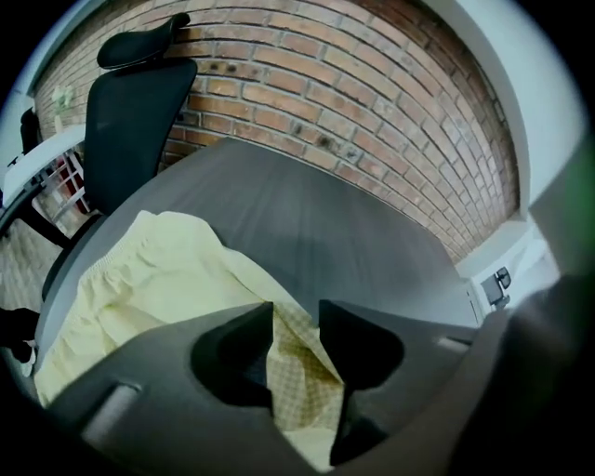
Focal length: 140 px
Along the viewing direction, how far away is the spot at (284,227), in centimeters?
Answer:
About 21.6 cm from the camera.
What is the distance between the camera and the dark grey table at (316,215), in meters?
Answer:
Depth: 0.269 m.
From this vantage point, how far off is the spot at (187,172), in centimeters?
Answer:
It's roughly 21.1 cm from the lens.
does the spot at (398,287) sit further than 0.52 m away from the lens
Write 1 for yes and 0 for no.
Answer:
0
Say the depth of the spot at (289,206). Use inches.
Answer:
Around 10.0 in.
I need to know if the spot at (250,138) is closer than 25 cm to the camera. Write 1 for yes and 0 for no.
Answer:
0
